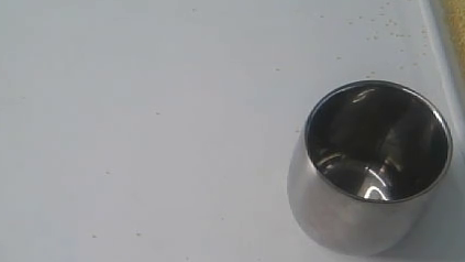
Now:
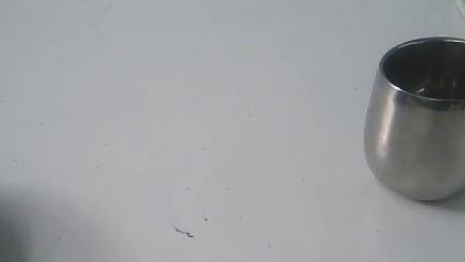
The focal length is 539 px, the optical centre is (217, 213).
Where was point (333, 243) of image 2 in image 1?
out of view
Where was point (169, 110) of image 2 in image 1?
[63, 107]
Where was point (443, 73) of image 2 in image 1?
[378, 112]
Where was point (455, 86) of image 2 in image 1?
[390, 126]
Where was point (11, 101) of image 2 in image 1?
out of view
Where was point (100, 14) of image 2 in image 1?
out of view
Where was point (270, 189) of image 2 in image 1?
[189, 234]
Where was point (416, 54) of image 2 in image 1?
[348, 97]
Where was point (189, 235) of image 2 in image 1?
out of view
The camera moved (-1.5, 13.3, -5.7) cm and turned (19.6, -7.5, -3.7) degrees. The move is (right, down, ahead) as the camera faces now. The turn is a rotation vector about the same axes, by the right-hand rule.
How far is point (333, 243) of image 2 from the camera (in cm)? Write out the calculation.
In image 1: out of view, so can't triangulate
Depth by eye ≈ 31.1 cm
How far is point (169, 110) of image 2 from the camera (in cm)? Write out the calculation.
In image 1: (63, 107)
Lens distortion: small
Corrected for the turn = (63, 107) rotated by (-19.6, 7.5, 3.7) degrees = (140, 287)
Parallax in y = 287 - 110 = 177 px
Pixels from centre = 287 - 213 = 74 px
Depth = (focal length × move down - pixels from centre × move ahead) / parallax = (539 × 13.3 - 74 × (-5.7)) / 177 = (7168.7 - (-421.8)) / 177 = 7590.5 / 177 = 42.9 cm
